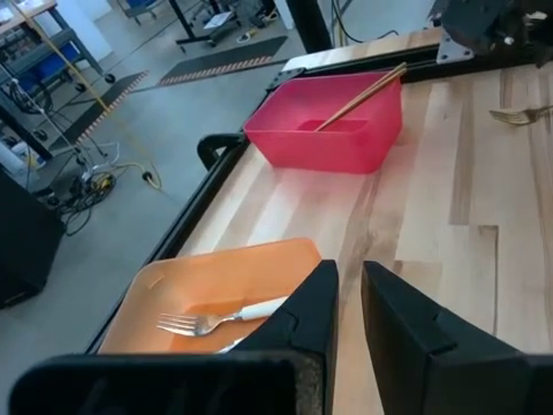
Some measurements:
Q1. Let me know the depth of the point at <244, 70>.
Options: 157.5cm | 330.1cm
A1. 330.1cm

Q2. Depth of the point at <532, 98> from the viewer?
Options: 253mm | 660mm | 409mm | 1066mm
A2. 409mm

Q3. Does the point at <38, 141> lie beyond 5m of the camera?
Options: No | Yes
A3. No

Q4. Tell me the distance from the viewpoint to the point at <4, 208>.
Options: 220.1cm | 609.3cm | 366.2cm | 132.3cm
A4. 220.1cm

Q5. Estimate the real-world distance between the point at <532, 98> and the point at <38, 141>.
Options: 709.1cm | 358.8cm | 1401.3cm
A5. 358.8cm

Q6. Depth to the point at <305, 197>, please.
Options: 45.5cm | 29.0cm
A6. 45.5cm

